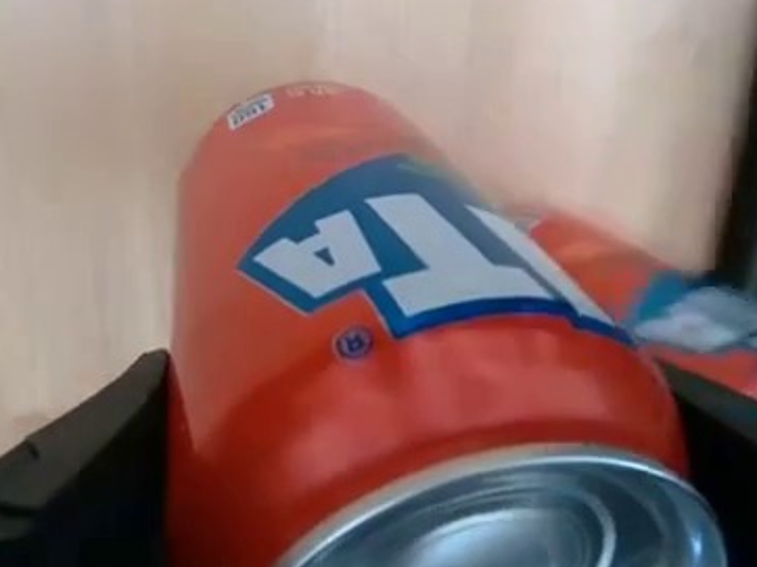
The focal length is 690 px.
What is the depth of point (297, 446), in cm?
7.2
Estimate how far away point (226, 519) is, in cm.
7.3
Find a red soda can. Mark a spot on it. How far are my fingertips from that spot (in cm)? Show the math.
Where the fingertips would meet: at (403, 395), depth ≈ 10.9 cm
Red soda can: at (433, 501), depth ≈ 7.0 cm
Forward = object depth - fingertip depth = 7.0 - 10.9 = -3.9 cm
Right of the fingertips ≈ -0.1 cm
Down from the fingertips ≈ 0.4 cm
Distance = √(forward² + right² + down²) = √((-3.9)² + (-0.1)² + 0.4²) = 3.9 cm
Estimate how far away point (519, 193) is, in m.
0.234
